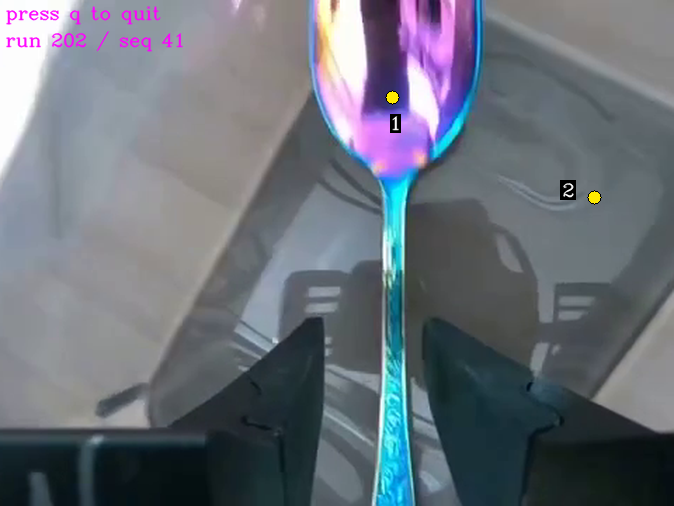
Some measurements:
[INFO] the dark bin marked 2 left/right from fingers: 61 mm right
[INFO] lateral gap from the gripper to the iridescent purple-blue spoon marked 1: 3 mm right
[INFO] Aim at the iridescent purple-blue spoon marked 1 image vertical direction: up
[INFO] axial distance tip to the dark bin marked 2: 29 mm
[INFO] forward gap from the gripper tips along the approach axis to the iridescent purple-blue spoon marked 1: 22 mm
